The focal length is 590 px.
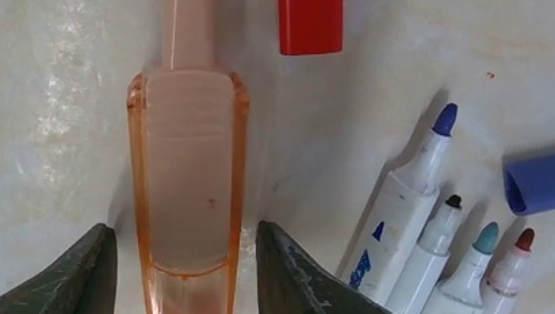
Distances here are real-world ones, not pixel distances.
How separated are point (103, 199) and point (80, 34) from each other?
42 millimetres

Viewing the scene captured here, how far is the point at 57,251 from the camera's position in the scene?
15.1 centimetres

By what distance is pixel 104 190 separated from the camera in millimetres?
144

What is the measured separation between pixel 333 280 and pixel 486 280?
0.066 meters

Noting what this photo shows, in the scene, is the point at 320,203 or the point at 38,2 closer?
the point at 38,2

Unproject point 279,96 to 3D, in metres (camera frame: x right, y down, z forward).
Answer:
(0.000, -0.014, 0.138)

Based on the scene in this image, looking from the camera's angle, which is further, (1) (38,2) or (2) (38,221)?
(2) (38,221)

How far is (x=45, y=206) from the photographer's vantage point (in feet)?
0.477

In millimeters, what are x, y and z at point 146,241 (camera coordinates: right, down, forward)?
(-31, 20, 136)

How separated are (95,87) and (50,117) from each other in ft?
0.046

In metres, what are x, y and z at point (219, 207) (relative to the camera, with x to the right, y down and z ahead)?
(-0.014, 0.012, 0.135)

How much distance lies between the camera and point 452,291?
15.1cm

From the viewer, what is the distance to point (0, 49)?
0.129 meters

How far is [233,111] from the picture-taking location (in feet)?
0.427

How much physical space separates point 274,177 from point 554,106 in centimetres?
6.6

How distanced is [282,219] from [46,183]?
6.1 cm

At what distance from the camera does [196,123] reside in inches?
5.01

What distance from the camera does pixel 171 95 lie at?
124 millimetres

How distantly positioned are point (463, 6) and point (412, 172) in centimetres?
3.9

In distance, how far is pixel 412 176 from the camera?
14.2 centimetres
